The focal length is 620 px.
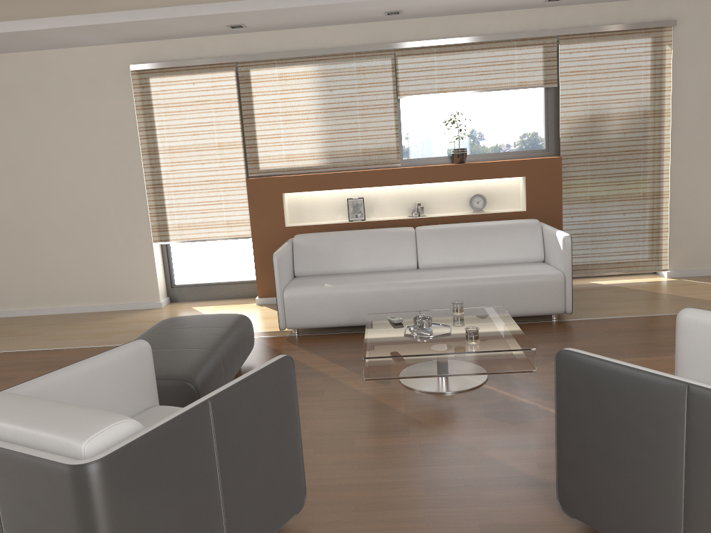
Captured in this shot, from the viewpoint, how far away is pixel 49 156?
5.89m

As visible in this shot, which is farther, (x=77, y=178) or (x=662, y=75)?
(x=77, y=178)

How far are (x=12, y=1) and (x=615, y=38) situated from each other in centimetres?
485

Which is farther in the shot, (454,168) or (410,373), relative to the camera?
(454,168)

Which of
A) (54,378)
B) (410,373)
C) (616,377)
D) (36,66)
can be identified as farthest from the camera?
(36,66)

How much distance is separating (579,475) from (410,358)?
1251 millimetres

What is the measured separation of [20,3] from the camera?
4.44 m

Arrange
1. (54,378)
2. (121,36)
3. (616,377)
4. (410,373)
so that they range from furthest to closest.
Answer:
(121,36) > (410,373) > (54,378) > (616,377)

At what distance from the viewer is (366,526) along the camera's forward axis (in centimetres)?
227

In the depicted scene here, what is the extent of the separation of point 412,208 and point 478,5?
1880 mm

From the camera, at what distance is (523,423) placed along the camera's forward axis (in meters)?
3.01

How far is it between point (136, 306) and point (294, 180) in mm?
2033

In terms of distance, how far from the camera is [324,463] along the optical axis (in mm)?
2761

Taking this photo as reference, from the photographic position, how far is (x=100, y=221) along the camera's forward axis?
5.98 meters

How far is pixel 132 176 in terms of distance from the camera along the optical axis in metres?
5.88

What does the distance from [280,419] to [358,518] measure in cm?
52

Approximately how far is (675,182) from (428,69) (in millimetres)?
2506

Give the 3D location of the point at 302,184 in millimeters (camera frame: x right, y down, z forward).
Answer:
(-494, -759, 5726)

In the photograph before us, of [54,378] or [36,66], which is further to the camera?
[36,66]

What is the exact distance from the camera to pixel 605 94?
5.53 meters

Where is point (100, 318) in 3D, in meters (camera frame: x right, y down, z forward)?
(-2.41, 0.50, 5.82)

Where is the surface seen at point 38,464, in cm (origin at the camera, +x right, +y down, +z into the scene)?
(-79, 50, 154)

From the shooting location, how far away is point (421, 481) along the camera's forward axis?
2.55 meters
